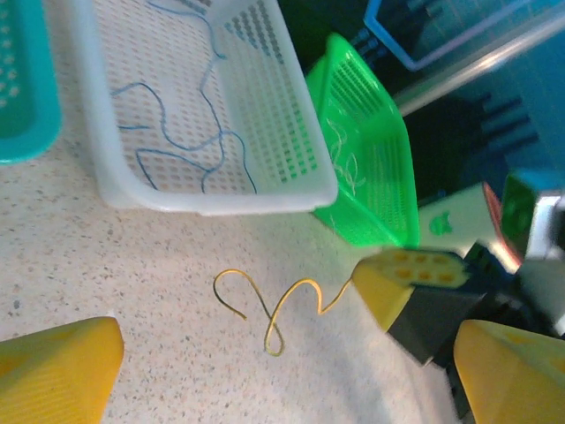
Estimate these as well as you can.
Input: To find the teal basket at (x=30, y=110) in a copy of this photo rotated 180 degrees, should you look on the right or left? Format: JSON
Output: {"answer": "right"}
Input: If the robot kept only the right half of the image, would the part of the teal basket at (x=30, y=110) still be visible? Format: JSON
Output: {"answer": "no"}
